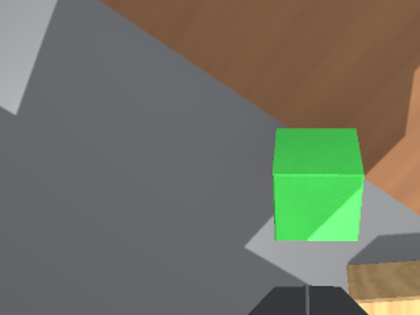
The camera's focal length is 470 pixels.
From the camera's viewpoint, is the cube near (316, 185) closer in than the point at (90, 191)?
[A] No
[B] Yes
B
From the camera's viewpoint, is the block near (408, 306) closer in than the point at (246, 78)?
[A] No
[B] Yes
A
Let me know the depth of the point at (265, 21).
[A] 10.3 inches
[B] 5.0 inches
B
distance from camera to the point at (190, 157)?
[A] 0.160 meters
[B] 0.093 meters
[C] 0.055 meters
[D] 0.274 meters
A
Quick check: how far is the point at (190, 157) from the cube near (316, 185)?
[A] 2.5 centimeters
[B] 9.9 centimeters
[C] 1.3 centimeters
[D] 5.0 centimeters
D
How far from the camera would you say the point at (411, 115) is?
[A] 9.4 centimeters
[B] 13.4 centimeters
B
